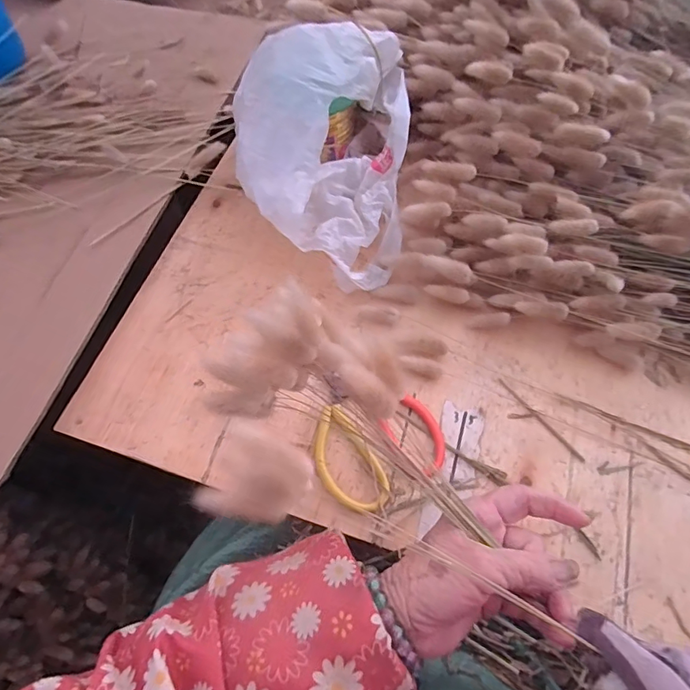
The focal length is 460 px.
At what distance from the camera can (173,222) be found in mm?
511

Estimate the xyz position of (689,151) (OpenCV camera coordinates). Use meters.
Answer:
(0.334, -0.188, 0.449)

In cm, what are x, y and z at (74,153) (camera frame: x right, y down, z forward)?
(-30.3, -21.5, 50.6)

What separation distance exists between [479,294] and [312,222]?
184 millimetres

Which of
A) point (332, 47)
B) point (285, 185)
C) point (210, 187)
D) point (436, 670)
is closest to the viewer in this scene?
point (436, 670)

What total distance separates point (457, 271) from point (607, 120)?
0.218 m

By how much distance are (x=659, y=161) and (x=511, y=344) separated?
0.744ft

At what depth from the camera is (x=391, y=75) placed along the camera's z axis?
0.522m

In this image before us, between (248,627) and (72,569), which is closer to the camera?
(248,627)

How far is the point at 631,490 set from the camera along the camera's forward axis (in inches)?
15.45

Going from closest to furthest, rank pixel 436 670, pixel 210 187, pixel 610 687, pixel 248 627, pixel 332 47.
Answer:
pixel 610 687, pixel 248 627, pixel 436 670, pixel 332 47, pixel 210 187

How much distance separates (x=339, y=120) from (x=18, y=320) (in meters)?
0.379

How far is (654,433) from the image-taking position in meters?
0.416

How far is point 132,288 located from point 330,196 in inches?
8.85

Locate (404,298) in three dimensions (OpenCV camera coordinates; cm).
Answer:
(6.1, -4.8, 47.0)

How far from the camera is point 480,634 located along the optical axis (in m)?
0.358

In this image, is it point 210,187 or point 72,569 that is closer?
point 210,187

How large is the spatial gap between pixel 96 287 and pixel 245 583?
0.320m

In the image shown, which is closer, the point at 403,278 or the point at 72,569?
the point at 403,278

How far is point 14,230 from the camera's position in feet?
1.554

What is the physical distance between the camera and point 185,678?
0.801 ft

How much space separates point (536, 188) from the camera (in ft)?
1.476

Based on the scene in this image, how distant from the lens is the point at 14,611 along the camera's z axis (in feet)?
1.891
